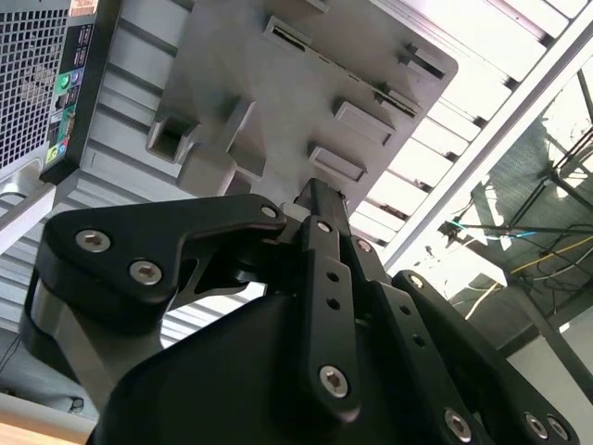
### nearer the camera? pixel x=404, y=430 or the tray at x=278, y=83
pixel x=404, y=430

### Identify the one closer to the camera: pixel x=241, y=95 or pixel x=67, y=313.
pixel x=67, y=313

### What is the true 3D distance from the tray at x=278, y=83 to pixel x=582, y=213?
142.7cm

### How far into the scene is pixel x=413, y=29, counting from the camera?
29.9cm

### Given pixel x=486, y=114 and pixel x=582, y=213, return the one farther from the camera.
pixel x=582, y=213

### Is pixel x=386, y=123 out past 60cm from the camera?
no

